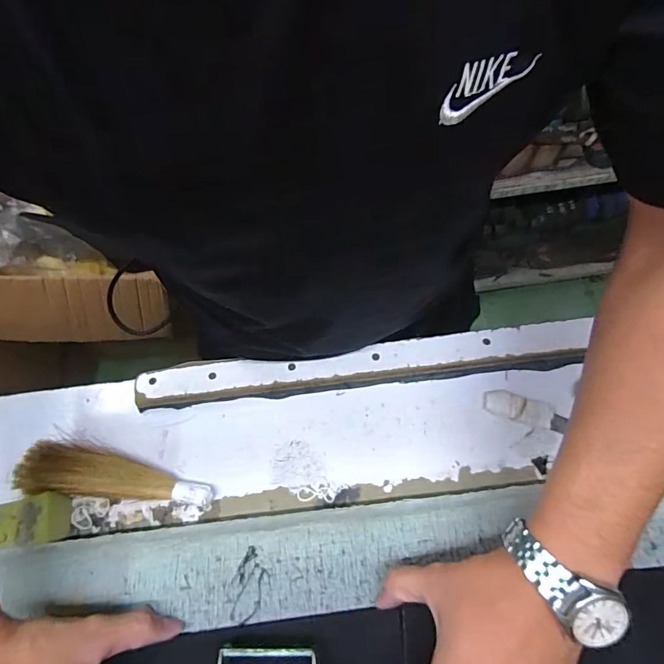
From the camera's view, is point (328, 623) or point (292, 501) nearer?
point (328, 623)

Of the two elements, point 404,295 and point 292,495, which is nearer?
point 404,295

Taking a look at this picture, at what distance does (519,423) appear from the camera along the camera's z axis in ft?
1.424

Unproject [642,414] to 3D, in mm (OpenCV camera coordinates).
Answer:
(183, 48, 253)

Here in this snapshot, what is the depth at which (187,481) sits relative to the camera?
0.414 metres

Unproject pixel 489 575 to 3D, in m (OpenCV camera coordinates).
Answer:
(0.102, 0.158, 0.280)

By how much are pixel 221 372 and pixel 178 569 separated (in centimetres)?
18.6

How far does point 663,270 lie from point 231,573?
383 millimetres

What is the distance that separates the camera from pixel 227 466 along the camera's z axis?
17.01 inches

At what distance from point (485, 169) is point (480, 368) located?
26.0 cm

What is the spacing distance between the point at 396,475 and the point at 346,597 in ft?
0.377

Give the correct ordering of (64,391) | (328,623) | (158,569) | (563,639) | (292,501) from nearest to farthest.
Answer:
1. (563,639)
2. (328,623)
3. (158,569)
4. (292,501)
5. (64,391)

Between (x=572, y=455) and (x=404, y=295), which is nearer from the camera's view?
(x=572, y=455)

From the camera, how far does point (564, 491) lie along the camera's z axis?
27.1cm

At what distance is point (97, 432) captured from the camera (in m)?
0.457

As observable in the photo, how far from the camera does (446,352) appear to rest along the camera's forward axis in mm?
457

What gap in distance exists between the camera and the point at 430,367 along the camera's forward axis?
1.494ft

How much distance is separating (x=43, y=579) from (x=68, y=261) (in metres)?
0.909

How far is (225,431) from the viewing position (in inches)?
17.69

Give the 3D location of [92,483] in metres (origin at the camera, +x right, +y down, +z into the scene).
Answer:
(-0.222, 0.140, 0.398)

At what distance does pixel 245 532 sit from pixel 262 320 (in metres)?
0.188

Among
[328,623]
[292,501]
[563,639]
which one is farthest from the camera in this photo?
[292,501]

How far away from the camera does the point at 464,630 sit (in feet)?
0.884
